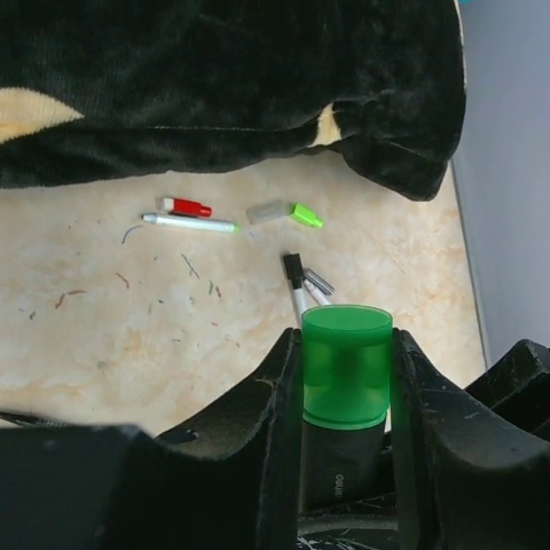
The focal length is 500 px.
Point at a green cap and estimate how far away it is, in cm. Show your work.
Pixel: (347, 331)
Opposite edges: (347, 305), (347, 430)
Span in pixels = 430 - 305 = 125 px
True span ~ 3.6 cm
Depth = focal length * true span / span in pixels = 500 * 3.6 / 125 = 14.4 cm
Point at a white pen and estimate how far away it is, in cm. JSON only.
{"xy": [219, 226], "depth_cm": 43.0}
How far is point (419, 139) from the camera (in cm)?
41.3
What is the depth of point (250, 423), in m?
0.078
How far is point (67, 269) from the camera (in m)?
0.357
